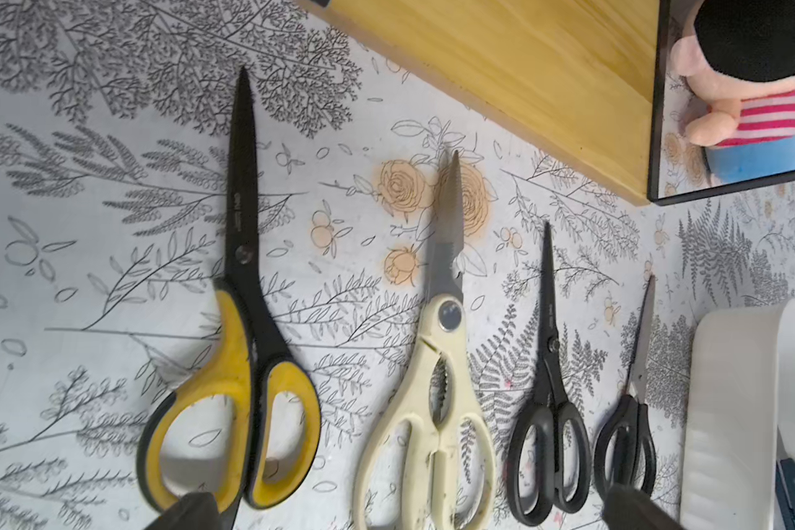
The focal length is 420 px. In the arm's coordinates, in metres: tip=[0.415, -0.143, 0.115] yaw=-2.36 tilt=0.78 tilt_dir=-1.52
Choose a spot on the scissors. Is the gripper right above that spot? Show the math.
Scissors: at (431, 460)
Going straight down, the gripper lands at: (272, 414)
Gap right in the image ≈ 0.084 m
Gap up in the image ≈ -0.034 m
Image right, in the arm's axes = (cos(yaw), sin(yaw)) = (cos(-2.36), sin(-2.36)) = (-0.710, -0.704)
Image up, in the arm's axes = (-sin(yaw), cos(yaw)) = (0.704, -0.710)
Move = gap right · image right + gap up · image up = 0.084 · (-0.710, -0.704) + (-0.034) · (0.704, -0.710) = (-0.084, -0.035) m
New position = tip + move = (0.415, -0.143) + (-0.084, -0.035) = (0.331, -0.178) m
Distance to move = √((-0.084)² + (-0.035)²) = 0.091 m
Lined up (within 0.02 m)? 0.091 ≥ 0.02, so no
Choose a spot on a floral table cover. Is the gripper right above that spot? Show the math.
Floral table cover: at (31, 38)
Going straight down, the gripper lands at: (272, 414)
Gap right in the image ≈ -0.085 m
Gap up in the image ≈ 0.128 m
Image right, in the arm's axes = (cos(yaw), sin(yaw)) = (cos(-2.36), sin(-2.36)) = (-0.710, -0.704)
Image up, in the arm's axes = (-sin(yaw), cos(yaw)) = (0.704, -0.710)
Move = gap right · image right + gap up · image up = -0.085 · (-0.710, -0.704) + 0.128 · (0.704, -0.710) = (0.150, -0.031) m
New position = tip + move = (0.415, -0.143) + (0.150, -0.031) = (0.565, -0.174) m
Distance to move = √(0.150² + (-0.031)²) = 0.153 m
Lined up (within 0.02 m)? 0.153 ≥ 0.02, so no
